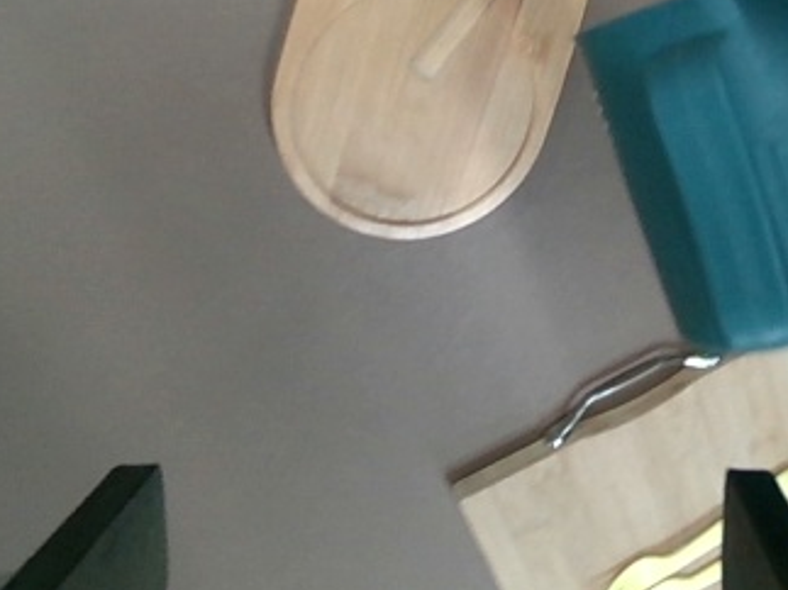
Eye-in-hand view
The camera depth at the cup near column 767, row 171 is 232 millimeters.
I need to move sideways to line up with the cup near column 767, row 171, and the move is 75 millimeters to the right.
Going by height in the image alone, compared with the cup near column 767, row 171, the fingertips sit lower.
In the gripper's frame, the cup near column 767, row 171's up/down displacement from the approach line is 55 millimeters up.
